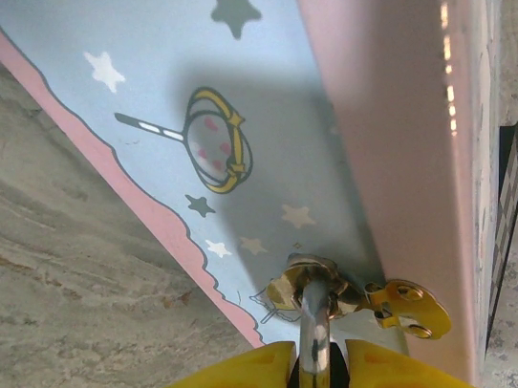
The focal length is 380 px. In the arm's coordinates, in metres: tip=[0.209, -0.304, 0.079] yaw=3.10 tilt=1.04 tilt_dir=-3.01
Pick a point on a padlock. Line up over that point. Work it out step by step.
Padlock: at (313, 321)
Going straight down, the gripper lands at: (148, 294)
Gap right in the image ≈ -0.012 m (as if seen from straight overhead; perspective puts the point's pixel right of the landing spot)
Gap up in the image ≈ 0.021 m (as if seen from straight overhead; perspective puts the point's pixel below the landing spot)
Image right, in the arm's axes = (cos(yaw), sin(yaw)) = (cos(3.10), sin(3.10)) = (-0.999, 0.042)
Image up, in the arm's axes = (-sin(yaw), cos(yaw)) = (-0.042, -0.999)
Move = gap right * image right + gap up * image up = -0.012 * (-0.999, 0.042) + 0.021 * (-0.042, -0.999) = (0.011, -0.021) m
Target = tip + move = (0.209, -0.304) + (0.011, -0.021) = (0.220, -0.325) m
Distance to move = sqrt(0.011^2 + (-0.021)^2) = 0.024 m
Lined up before the move (within 0.02 m)? 0.024 >= 0.02, so no
